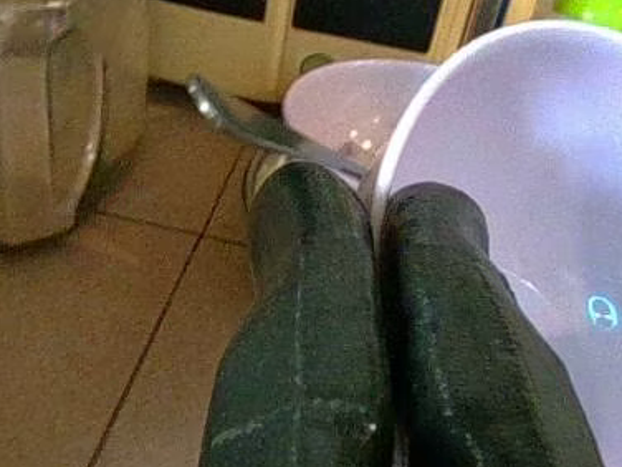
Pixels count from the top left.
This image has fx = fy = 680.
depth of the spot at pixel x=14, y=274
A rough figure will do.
26cm
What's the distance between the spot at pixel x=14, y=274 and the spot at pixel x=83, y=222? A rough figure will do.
4cm
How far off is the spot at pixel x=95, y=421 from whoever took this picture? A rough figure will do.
22cm
